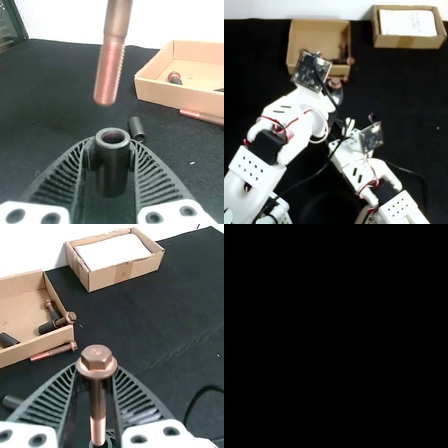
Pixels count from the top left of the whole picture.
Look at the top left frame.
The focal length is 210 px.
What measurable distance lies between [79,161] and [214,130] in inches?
8.27

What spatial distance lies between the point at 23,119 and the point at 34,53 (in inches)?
12.05

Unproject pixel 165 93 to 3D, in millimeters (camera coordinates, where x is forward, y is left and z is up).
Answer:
(301, -76, 26)

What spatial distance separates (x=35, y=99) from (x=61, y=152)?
0.16 meters

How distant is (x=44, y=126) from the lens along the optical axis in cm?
33.0

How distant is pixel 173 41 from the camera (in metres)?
0.40

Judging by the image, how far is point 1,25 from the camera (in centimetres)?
66.8

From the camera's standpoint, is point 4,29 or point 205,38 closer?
point 205,38

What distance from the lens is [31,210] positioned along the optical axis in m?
0.07

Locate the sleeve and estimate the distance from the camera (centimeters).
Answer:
[112,168], 11.8 centimeters

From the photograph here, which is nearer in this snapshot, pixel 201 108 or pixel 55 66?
pixel 201 108

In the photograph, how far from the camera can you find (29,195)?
0.274 ft

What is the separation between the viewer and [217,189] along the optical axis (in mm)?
203

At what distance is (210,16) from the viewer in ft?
1.27

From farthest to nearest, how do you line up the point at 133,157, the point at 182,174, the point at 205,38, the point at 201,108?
the point at 205,38 → the point at 201,108 → the point at 182,174 → the point at 133,157

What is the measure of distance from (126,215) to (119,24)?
0.580 feet

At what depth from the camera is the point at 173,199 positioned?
84 mm

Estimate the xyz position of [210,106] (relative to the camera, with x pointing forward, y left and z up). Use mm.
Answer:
(269, -127, 7)
